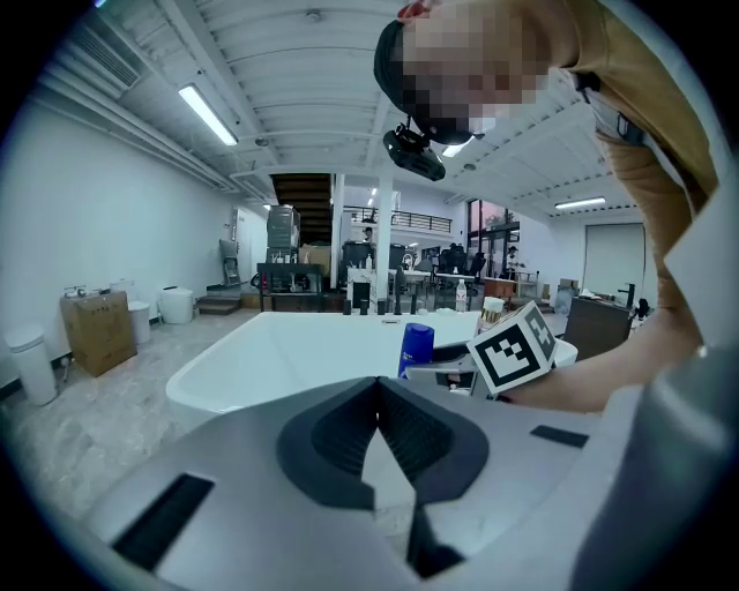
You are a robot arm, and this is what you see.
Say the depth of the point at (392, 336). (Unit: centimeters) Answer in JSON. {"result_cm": 94.6}
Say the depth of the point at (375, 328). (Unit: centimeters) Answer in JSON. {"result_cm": 95.3}
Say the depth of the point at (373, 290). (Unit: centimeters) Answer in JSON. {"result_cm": 275.5}
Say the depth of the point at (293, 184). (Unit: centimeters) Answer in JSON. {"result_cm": 316.1}
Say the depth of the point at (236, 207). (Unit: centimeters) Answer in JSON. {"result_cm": 348.0}
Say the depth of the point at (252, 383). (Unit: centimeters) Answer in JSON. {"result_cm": 54.2}
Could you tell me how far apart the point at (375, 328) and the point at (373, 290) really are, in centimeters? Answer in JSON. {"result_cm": 182.0}
